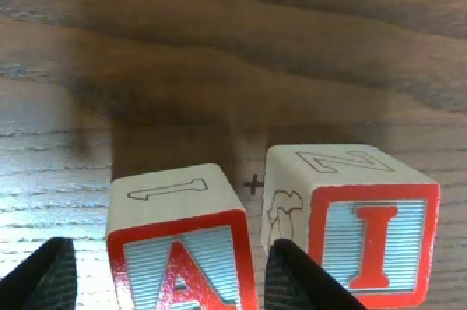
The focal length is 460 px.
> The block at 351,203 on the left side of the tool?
Nope.
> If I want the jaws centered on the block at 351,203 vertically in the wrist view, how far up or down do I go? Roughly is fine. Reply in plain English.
Shift 12 millimeters up to line up.
